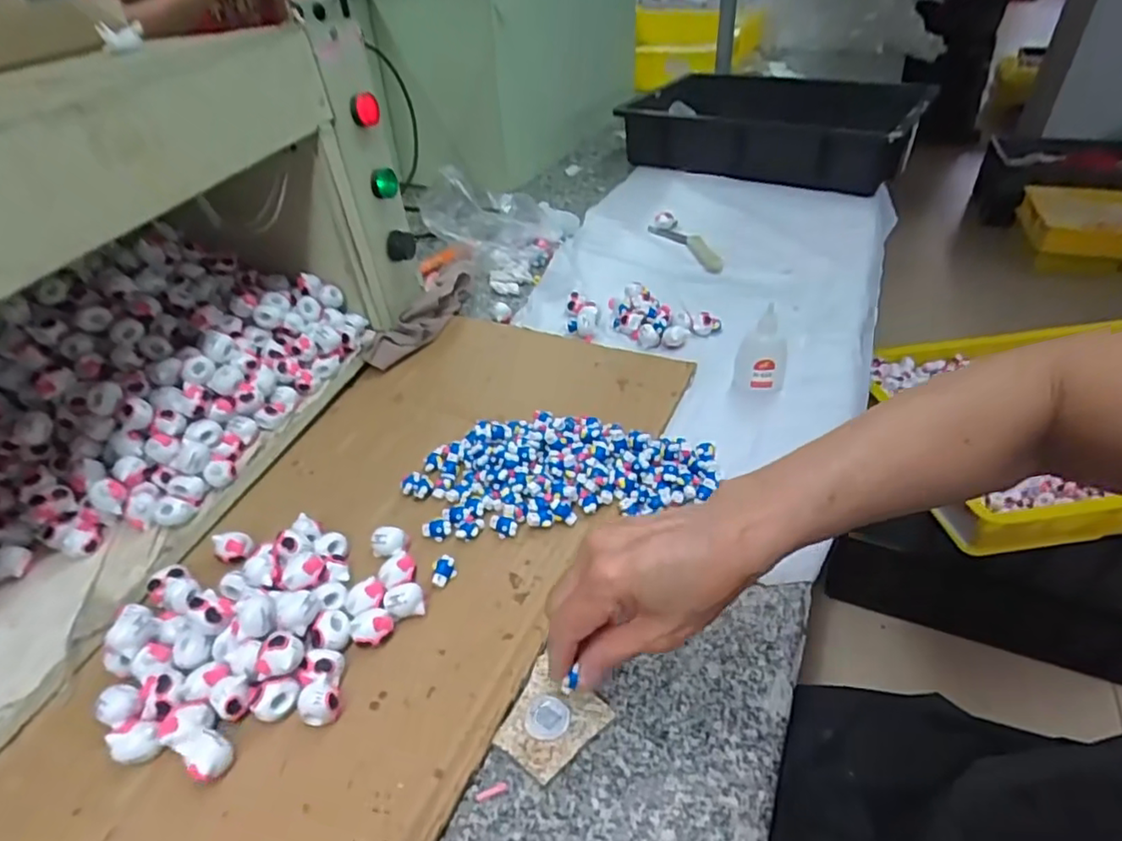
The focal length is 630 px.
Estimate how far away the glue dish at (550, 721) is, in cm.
36.1
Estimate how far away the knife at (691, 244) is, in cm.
83.9
